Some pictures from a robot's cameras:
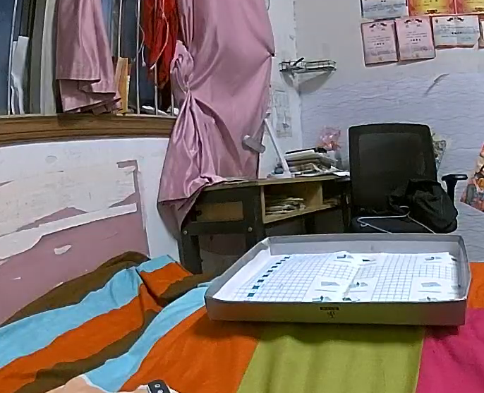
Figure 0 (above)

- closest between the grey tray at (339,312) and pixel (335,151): grey tray at (339,312)
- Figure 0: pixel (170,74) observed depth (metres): 1.7
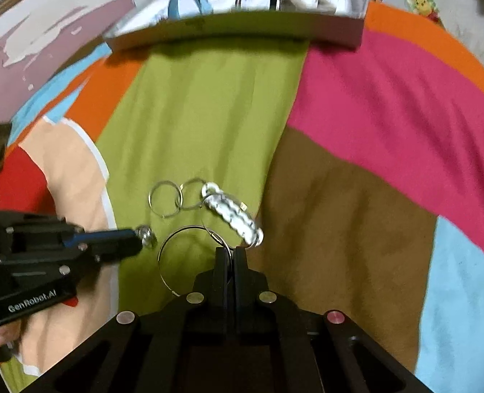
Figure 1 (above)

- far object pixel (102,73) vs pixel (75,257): pixel (102,73)
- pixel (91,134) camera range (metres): 0.2
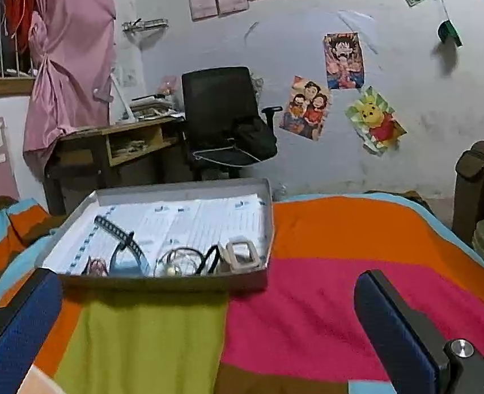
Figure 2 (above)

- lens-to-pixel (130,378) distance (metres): 0.3
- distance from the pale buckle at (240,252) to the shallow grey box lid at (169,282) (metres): 0.1
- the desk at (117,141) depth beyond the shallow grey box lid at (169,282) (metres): 1.0
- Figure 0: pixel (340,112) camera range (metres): 2.5
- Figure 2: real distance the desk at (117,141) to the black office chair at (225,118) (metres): 0.8
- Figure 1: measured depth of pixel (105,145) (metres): 0.2
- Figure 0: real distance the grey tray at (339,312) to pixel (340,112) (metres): 2.2
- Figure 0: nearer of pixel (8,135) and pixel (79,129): pixel (8,135)
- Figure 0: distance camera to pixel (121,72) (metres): 1.5
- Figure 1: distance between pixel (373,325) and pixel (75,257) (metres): 0.2
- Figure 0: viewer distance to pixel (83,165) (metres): 1.3
